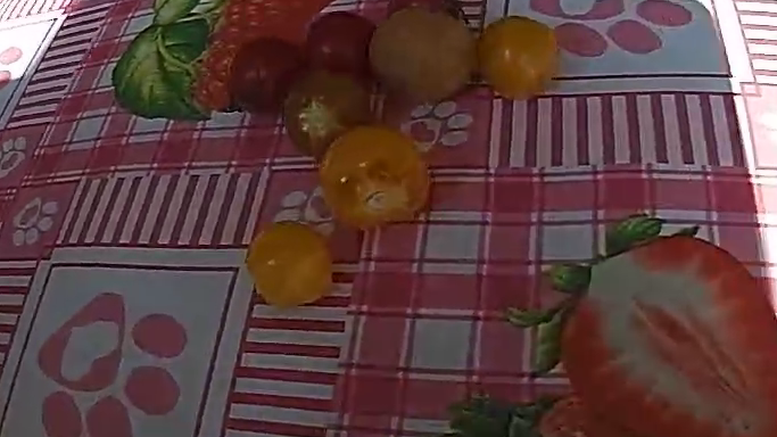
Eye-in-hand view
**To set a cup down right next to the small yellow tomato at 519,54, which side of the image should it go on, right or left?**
right

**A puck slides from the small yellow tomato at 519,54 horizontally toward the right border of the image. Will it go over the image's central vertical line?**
no

